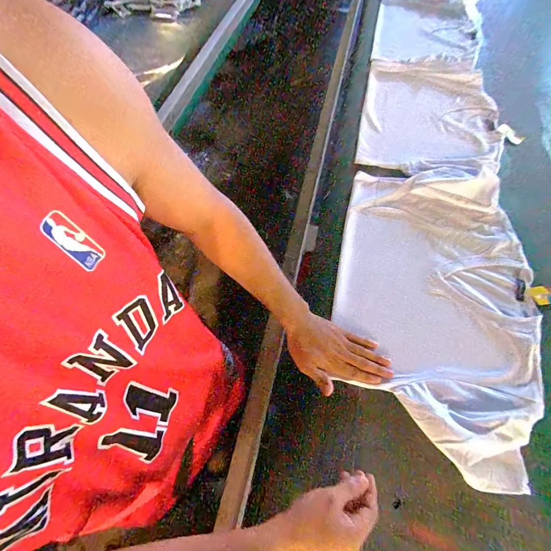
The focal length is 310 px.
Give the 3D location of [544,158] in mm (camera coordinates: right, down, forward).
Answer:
(730, -317, 846)

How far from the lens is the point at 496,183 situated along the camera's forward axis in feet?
2.317

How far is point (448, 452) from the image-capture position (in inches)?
18.10

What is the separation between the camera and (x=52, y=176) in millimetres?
185

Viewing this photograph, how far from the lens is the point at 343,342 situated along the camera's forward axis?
21.45 inches

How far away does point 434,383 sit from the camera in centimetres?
52.4

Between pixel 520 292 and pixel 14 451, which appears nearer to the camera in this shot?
pixel 14 451

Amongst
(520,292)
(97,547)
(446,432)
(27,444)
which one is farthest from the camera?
(520,292)

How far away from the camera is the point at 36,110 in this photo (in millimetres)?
177

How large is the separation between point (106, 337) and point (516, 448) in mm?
578

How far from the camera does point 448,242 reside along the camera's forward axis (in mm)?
680

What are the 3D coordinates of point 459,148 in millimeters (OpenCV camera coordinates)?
(493, -339, 837)

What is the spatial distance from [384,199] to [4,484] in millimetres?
772

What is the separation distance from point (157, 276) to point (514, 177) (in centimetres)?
103.5

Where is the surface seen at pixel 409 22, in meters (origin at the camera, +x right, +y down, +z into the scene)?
(0.520, -0.982, 1.222)

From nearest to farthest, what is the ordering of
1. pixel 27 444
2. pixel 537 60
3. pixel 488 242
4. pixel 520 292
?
pixel 27 444 < pixel 520 292 < pixel 488 242 < pixel 537 60

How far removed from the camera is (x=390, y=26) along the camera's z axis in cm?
121.1

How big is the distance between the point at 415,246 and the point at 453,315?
168 mm

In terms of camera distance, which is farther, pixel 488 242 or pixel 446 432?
pixel 488 242

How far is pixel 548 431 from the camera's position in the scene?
52.1 centimetres

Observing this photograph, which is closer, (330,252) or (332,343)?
(332,343)

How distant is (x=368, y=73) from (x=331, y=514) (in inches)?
46.33

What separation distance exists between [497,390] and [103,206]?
62.0cm
